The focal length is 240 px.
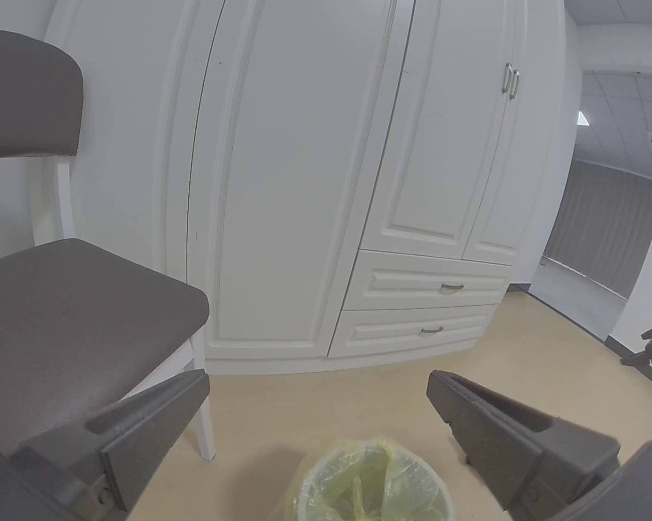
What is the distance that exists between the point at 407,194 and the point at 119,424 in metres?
0.641

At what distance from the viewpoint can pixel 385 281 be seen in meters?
0.680

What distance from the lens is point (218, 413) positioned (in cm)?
54.5

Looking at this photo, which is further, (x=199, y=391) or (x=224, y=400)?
(x=224, y=400)

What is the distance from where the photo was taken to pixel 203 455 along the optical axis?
411 mm

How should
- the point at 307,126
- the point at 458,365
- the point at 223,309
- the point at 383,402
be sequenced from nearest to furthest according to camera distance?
the point at 307,126 → the point at 223,309 → the point at 383,402 → the point at 458,365

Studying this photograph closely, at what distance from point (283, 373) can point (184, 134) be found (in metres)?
0.702

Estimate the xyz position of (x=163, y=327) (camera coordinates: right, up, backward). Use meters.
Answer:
(-0.170, -0.071, -0.222)

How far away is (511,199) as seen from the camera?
73.0cm

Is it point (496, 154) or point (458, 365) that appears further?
point (458, 365)

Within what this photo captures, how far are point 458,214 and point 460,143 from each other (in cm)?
20.4

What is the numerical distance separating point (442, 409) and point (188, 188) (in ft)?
1.675

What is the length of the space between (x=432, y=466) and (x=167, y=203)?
0.899 meters

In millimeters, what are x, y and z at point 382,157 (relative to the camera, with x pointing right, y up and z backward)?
(132, 237, -531)

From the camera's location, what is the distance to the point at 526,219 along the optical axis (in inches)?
31.80

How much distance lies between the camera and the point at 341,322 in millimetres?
697

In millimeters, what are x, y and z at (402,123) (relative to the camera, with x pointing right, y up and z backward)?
(178, 318, -508)

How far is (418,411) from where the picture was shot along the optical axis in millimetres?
680

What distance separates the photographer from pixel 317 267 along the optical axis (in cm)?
59.7

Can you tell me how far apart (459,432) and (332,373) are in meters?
0.785

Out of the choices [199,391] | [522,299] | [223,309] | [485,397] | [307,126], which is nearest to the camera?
[485,397]

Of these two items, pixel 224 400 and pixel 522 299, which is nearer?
pixel 224 400

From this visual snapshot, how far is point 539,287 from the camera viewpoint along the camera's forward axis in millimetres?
2316
